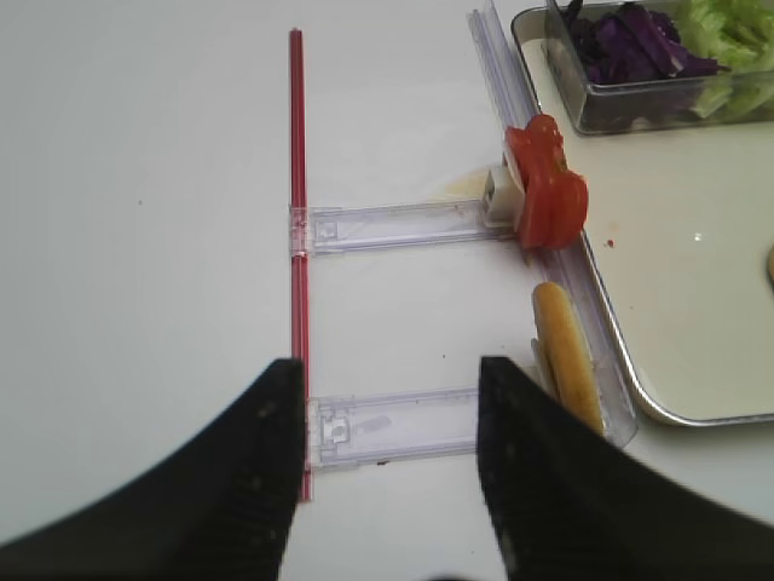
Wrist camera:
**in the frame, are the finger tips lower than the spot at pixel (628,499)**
No.

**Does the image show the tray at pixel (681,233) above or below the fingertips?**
The tray at pixel (681,233) appears above the fingertips in the image.

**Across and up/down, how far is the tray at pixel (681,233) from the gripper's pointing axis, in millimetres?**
Move 200 millimetres right and 59 millimetres down.

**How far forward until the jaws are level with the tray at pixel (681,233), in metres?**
About 0.279 metres along the axis.

